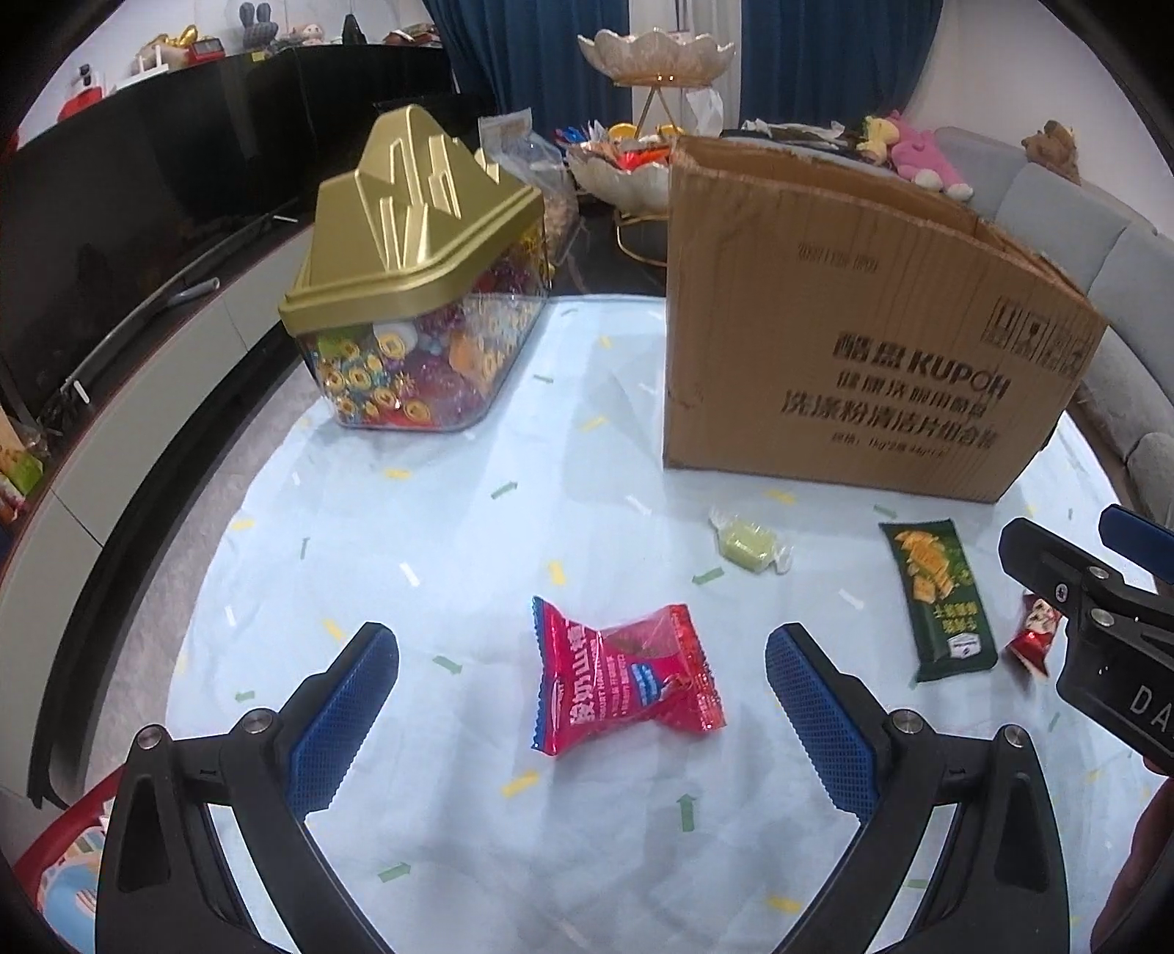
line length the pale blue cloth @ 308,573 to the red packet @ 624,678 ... 169 mm
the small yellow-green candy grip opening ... 21 mm
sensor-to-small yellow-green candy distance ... 189 mm
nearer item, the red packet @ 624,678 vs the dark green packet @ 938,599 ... the red packet
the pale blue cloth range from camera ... 200 mm
